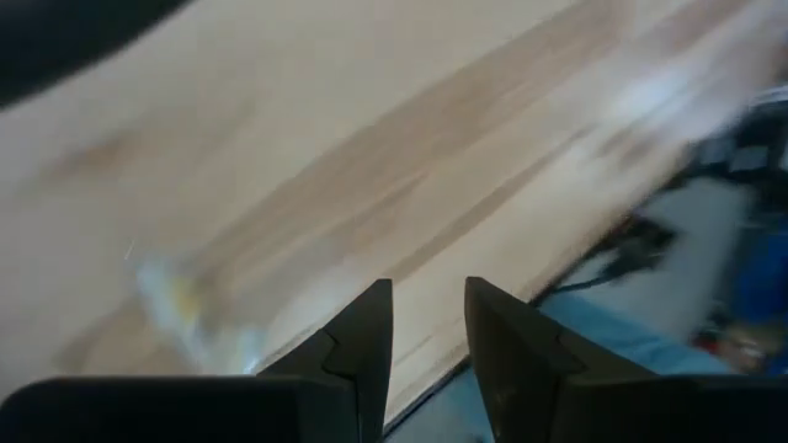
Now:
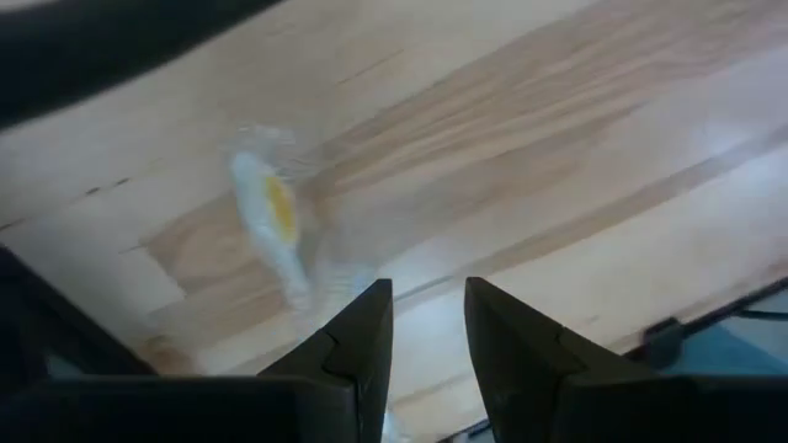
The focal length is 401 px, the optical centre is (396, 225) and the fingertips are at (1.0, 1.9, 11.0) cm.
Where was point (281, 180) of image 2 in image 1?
[182, 277]
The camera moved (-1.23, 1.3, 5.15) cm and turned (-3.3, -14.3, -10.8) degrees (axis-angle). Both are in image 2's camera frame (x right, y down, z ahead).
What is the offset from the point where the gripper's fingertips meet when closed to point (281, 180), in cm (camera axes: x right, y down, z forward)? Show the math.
In image 1: (182, 277)
Lens distortion: small
Without the rotation = (182, 277) rotated by (3.3, 14.3, 10.8) degrees = (294, 222)
Parallax in y = 222 - 180 = 42 px
Pixels from centre = 222 - 225 = -3 px
Depth = (focal length * move down - pixels from centre * move ahead) / parallax = (401 * 1.3 - (-3) * 5.15) / 42 = (521.3 - (-15.45)) / 42 = 536.75 / 42 = 12.8 cm
Right of the camera = (x - centre x) * depth / focal length = (281 - 396) * 12.8 / 401 = -3.7 cm
Down from the camera = (y - centre y) * depth / focal length = (180 - 225) * 12.8 / 401 = -1.4 cm
From the fingertips = (right, down, depth) - fingertips = (-3.7, -1.4, 12.8) - (1.0, 1.9, 11.0) = (-4.7, -3.3, 1.8) cm
Is that point where the fingertips would close? no
